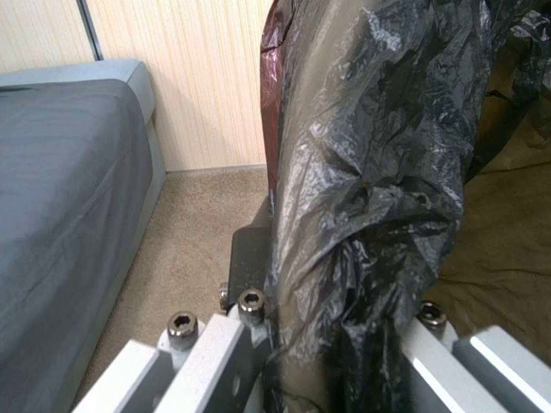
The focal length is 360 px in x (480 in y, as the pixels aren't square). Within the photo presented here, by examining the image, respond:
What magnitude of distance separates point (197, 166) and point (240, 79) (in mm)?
273

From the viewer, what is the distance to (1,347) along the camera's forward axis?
45.7cm

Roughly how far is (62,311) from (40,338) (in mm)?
49

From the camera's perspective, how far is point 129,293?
83.2 centimetres

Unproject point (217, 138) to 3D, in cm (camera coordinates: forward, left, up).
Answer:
(103.7, 16.8, 14.6)

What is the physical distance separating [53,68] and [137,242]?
0.41 metres

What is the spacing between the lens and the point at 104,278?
0.67 metres

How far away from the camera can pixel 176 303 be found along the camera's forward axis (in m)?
0.80

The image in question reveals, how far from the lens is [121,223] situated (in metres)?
0.73

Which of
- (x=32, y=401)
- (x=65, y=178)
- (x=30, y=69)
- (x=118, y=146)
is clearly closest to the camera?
(x=32, y=401)

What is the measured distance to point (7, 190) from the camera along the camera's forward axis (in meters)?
0.57

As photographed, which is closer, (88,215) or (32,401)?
(32,401)

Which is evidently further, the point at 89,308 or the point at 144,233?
the point at 144,233

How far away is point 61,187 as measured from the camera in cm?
59.1

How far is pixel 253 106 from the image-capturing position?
3.192ft

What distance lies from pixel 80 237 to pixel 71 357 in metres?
0.15

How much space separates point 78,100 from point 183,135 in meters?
0.32

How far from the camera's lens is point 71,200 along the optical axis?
0.60 meters

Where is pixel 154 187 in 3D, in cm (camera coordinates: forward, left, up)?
(99.3, 33.6, 3.8)

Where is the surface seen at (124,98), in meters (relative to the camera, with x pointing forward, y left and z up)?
(0.794, 0.340, 0.182)

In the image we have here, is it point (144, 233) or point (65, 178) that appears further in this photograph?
point (144, 233)

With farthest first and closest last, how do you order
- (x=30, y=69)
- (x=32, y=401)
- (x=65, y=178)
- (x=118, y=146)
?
(x=30, y=69) → (x=118, y=146) → (x=65, y=178) → (x=32, y=401)

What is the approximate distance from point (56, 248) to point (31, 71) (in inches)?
22.28
